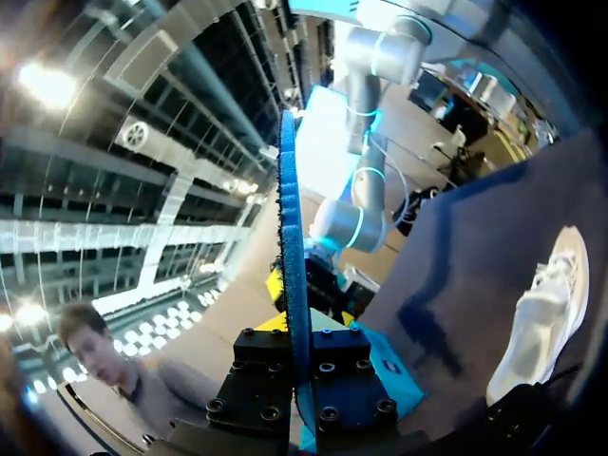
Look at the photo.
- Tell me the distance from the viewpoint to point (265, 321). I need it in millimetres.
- About 2442 millimetres.
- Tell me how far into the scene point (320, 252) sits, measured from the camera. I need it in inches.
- About 16.0 inches.
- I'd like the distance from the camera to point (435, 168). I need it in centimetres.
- About 184.3 centimetres.
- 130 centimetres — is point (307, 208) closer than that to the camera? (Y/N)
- N.
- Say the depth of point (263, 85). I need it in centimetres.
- About 488.1 centimetres.
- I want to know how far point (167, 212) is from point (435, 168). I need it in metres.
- About 5.608 metres.
